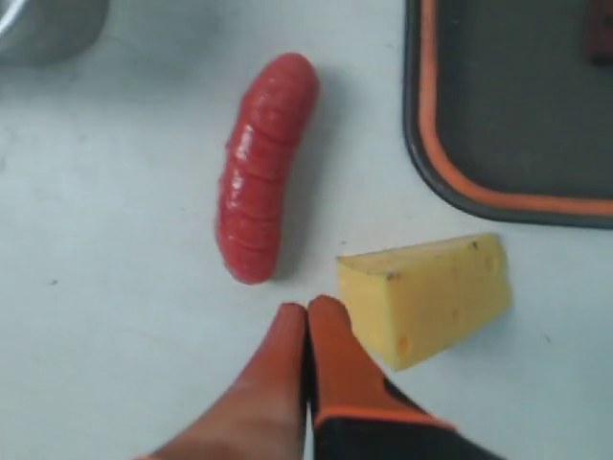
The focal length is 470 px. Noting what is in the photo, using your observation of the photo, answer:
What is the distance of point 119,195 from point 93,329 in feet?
0.217

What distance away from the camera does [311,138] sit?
20.6 centimetres

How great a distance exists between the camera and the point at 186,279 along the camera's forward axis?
0.219 m

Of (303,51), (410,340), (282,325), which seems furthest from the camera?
(303,51)

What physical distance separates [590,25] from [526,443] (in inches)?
6.91

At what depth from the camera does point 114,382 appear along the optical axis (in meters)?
0.229

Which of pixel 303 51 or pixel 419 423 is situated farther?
pixel 303 51

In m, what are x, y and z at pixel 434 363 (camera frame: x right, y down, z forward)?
(0.057, 0.068, 0.209)

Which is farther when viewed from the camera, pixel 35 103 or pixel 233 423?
pixel 35 103

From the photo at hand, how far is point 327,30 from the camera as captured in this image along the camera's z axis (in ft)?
0.656

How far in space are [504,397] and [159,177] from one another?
0.592 feet

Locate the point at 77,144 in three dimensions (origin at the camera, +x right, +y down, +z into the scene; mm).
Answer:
(-105, -30, 219)

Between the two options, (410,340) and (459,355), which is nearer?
(410,340)

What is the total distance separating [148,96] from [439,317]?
0.154 m

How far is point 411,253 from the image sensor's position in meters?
0.187

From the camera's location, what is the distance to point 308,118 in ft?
0.638

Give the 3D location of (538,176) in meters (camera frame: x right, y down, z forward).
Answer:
(0.096, -0.013, 0.195)

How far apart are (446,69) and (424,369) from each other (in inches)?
5.08

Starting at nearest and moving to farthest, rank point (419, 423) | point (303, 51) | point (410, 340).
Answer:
1. point (419, 423)
2. point (410, 340)
3. point (303, 51)

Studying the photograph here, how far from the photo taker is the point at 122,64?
21.2cm

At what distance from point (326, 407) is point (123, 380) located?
0.187m

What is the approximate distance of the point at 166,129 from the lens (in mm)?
213

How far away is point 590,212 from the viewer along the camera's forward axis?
184 mm
